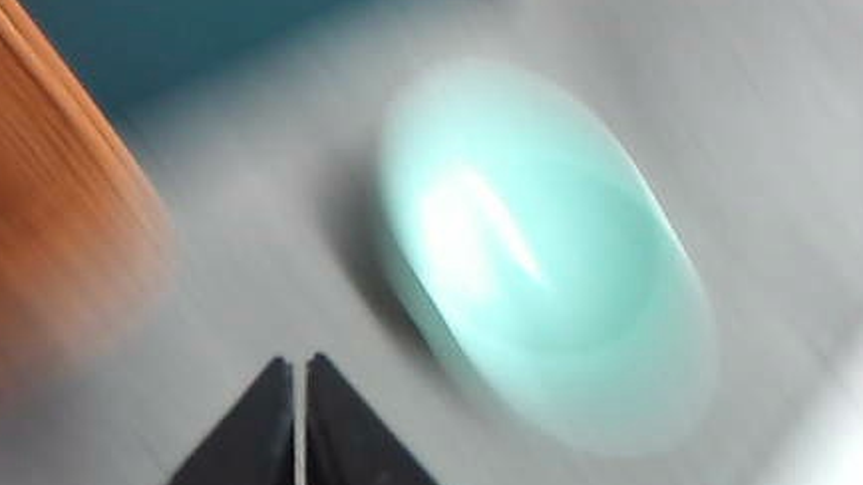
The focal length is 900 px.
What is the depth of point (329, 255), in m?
0.40
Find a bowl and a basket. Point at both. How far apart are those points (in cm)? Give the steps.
Bowl: at (545, 265), depth ≈ 42.2 cm
Basket: at (30, 187), depth ≈ 34.3 cm
Offset in the image plane ≈ 22.0 cm
Depth offset = 42.2 − 34.3 = 7.9 cm
Distance = √(offset in the image plane² + depth offset²) = √(22.0² + 7.9²) = 23.4 cm
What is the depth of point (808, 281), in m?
0.47
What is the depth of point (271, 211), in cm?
40.4
